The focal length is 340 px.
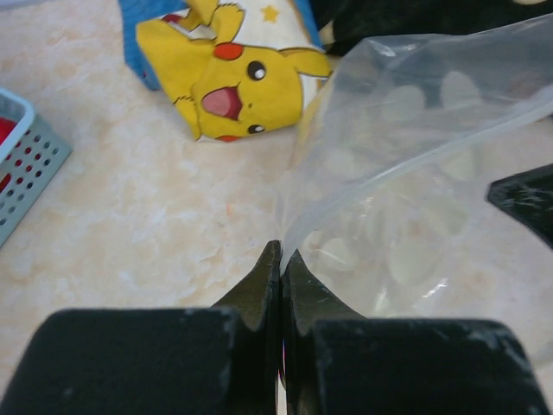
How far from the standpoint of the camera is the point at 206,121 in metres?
0.353

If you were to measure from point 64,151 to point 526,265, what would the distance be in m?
0.516

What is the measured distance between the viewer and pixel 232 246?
356mm

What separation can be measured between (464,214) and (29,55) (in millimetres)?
559

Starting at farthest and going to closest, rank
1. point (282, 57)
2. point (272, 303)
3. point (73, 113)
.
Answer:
point (73, 113), point (282, 57), point (272, 303)

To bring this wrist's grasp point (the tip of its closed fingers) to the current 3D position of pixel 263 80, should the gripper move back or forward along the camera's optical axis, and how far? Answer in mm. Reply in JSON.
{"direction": "forward", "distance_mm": 180}

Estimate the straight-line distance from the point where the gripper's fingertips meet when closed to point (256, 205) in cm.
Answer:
22.2

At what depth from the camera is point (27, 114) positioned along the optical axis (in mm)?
305

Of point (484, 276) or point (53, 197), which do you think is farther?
point (53, 197)

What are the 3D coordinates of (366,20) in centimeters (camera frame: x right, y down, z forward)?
(8.8, -19.2, 34.3)

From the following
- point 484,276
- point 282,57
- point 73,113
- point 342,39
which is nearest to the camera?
point 282,57

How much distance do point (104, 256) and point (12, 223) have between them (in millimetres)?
103

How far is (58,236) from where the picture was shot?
35.9 cm

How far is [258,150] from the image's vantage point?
387 millimetres

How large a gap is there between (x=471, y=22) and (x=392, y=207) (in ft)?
0.619

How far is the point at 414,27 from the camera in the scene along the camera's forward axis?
334mm

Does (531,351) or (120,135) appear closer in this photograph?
(531,351)

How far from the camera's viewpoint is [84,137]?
391mm

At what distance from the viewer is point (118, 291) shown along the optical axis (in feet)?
1.126

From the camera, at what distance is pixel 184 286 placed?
34.5 cm

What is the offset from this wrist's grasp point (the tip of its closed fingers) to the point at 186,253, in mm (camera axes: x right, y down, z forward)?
(-100, 29, 205)

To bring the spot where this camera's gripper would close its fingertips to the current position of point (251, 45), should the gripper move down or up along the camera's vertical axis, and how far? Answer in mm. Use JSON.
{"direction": "up", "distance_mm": 170}

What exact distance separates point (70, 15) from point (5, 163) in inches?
9.94

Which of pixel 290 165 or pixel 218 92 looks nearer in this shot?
pixel 218 92

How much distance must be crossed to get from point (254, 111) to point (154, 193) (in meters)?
0.143

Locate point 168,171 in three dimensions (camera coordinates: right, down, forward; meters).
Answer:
(-0.126, -0.041, 0.380)

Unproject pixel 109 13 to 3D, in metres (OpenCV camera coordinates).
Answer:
(-0.227, -0.258, 0.442)
